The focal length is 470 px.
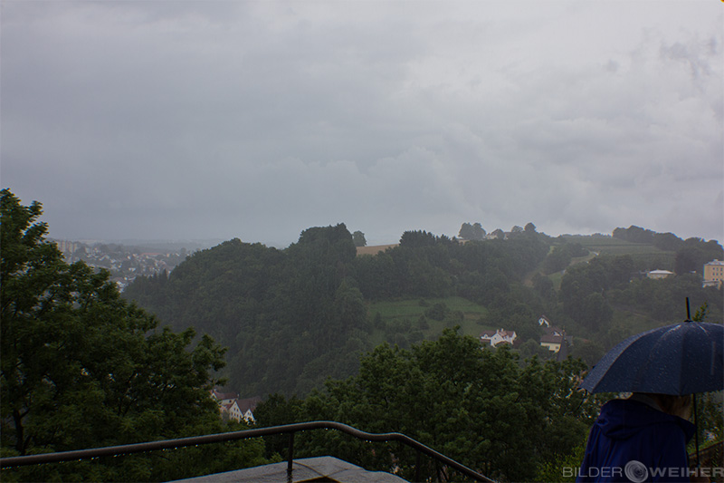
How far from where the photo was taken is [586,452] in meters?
2.04

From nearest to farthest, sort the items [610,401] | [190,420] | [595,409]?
1. [610,401]
2. [190,420]
3. [595,409]

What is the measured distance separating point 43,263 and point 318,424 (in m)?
13.9

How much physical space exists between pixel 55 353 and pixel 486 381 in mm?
16026

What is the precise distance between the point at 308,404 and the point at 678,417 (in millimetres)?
18785

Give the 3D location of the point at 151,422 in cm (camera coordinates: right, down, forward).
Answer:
(-573, 493, 1273)

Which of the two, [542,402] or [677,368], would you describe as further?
[542,402]

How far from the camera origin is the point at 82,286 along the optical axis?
48.9 ft

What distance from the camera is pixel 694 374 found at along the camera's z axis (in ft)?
6.63

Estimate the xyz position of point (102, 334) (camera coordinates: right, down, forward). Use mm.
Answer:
(-7809, 2808, 14078)

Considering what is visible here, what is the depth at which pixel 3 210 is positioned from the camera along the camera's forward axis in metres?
14.4

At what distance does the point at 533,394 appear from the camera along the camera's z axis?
20484mm

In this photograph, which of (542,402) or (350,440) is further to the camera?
(542,402)

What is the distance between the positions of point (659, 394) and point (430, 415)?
17.2 meters

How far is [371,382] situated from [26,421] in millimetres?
11836

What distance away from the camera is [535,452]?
21828 mm

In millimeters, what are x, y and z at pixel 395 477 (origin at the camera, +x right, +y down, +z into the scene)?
(333, 2372, 4711)

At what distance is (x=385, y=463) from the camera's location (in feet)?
51.3

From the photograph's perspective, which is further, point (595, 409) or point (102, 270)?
point (595, 409)

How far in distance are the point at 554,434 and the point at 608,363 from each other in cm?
2170

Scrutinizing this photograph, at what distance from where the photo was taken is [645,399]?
6.59 feet

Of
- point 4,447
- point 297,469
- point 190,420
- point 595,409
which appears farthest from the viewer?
point 595,409

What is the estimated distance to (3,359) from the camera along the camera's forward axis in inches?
482
